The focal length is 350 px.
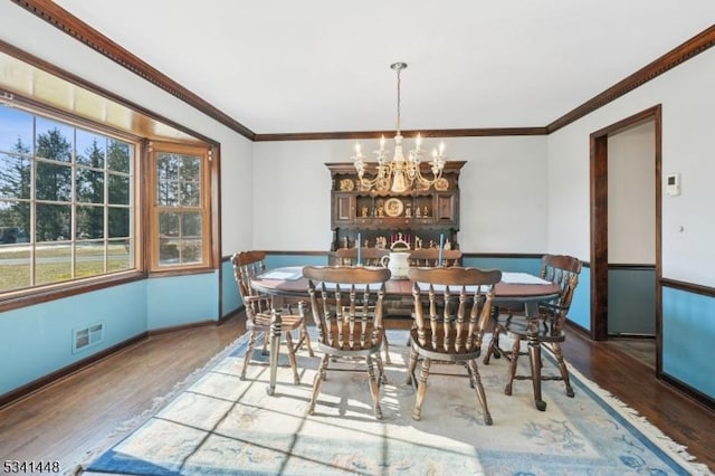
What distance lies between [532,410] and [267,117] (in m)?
3.95

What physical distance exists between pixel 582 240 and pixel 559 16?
2.60 metres

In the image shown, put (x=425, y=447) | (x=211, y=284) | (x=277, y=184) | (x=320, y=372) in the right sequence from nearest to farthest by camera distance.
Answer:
(x=425, y=447) → (x=320, y=372) → (x=211, y=284) → (x=277, y=184)

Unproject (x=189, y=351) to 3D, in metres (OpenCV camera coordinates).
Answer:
(-1.58, 1.07, 3.29)

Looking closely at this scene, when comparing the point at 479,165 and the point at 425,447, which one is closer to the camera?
the point at 425,447

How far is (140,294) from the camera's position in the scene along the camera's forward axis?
141 inches

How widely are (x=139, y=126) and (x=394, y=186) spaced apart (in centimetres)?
247

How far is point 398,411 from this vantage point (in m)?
2.23

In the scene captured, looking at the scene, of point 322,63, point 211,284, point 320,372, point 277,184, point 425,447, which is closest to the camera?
point 425,447

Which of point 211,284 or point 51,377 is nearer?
point 51,377

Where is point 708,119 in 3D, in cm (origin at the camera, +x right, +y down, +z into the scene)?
(238, -81, 237)

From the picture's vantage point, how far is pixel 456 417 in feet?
7.11

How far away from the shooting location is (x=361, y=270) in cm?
203

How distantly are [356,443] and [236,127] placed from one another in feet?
13.0

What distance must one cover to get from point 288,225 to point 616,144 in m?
4.09

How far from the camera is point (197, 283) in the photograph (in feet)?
13.2

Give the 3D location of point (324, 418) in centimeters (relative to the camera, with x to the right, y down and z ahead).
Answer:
(-20, 111, 215)

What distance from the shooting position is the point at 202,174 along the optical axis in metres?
4.12

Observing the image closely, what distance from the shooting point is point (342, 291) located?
2.47 meters

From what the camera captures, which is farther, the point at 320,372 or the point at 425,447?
the point at 320,372

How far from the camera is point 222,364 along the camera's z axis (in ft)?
9.71

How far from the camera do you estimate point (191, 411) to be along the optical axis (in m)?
2.21

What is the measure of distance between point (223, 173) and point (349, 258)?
199 cm
